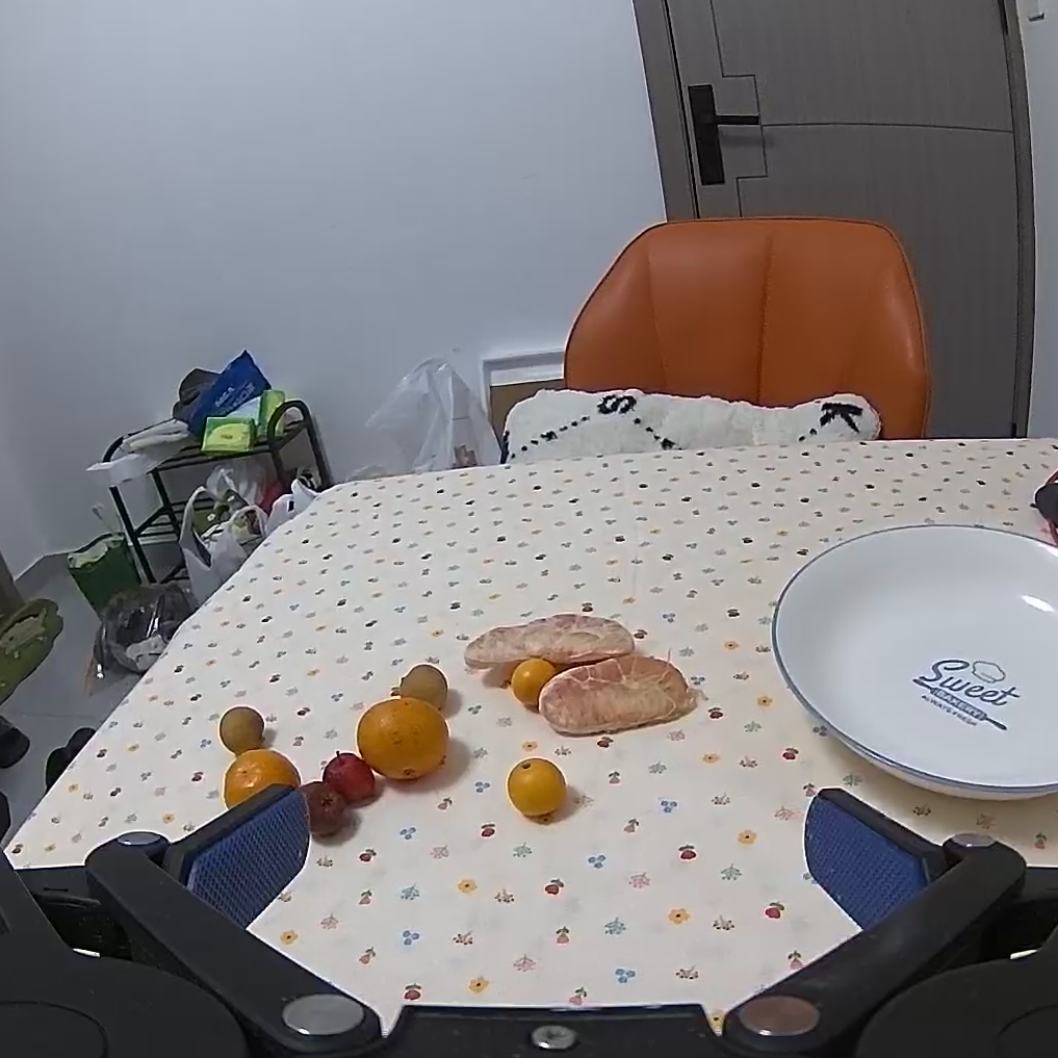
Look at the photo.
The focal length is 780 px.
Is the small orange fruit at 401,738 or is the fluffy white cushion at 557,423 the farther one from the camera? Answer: the fluffy white cushion
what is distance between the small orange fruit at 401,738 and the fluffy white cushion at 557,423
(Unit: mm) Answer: 667 mm
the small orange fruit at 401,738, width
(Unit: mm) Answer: 44 mm
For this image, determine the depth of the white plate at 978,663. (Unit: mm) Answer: 362 mm
